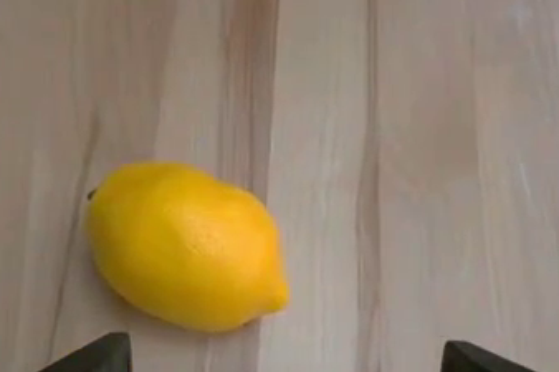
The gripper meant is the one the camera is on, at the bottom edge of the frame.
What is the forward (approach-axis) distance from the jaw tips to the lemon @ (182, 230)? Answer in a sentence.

The remaining forward travel before the fingers are even with the lemon @ (182, 230) is 5.3 centimetres.

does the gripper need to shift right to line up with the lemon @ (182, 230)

no

